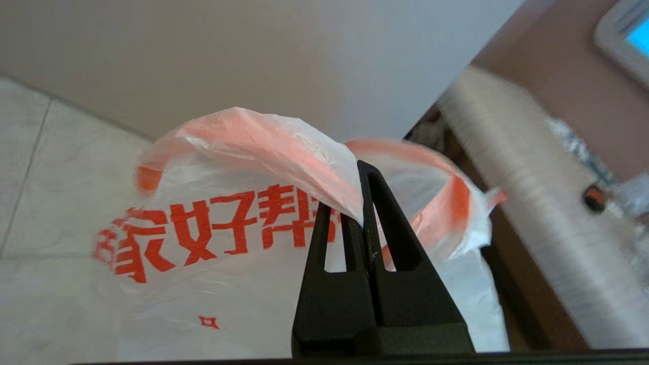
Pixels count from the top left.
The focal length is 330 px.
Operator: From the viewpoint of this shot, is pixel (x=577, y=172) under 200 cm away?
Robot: Yes
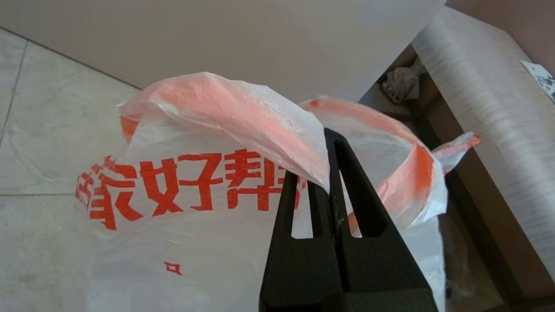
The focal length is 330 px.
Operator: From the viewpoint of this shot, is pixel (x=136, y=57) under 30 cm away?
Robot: No
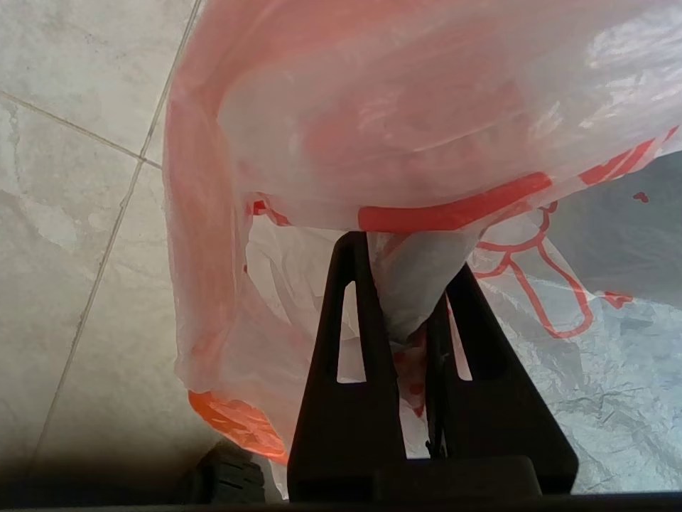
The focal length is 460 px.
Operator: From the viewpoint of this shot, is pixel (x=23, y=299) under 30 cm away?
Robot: No
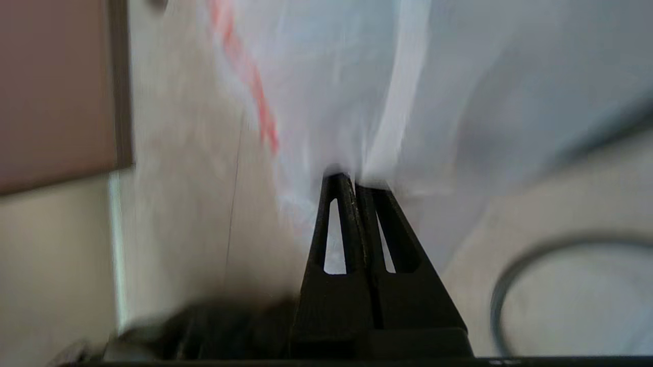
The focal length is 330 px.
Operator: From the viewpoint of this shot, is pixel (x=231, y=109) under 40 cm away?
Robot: No
